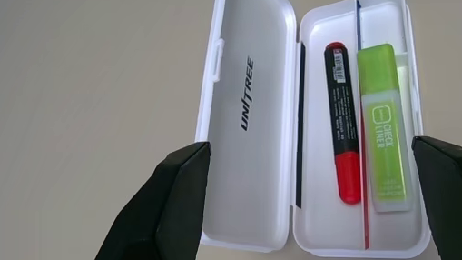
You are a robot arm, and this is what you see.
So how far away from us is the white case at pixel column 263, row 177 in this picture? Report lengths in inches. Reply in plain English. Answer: The estimated depth of the white case at pixel column 263, row 177 from the camera is 9.3 inches.
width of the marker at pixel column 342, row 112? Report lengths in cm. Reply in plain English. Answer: The physical width of the marker at pixel column 342, row 112 comes out to 1.6 centimeters.
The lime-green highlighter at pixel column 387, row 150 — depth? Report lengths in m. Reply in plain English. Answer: Looking through the camera, the lime-green highlighter at pixel column 387, row 150 is about 0.228 meters away.
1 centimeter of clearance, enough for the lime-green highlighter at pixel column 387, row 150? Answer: No
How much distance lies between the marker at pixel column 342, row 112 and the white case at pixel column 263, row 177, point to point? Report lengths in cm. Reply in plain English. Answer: The Euclidean distance from the marker at pixel column 342, row 112 to the white case at pixel column 263, row 177 measures 7.3 centimeters.
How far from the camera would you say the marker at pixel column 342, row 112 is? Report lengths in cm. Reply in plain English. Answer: The marker at pixel column 342, row 112 is at a depth of 25.4 centimeters.
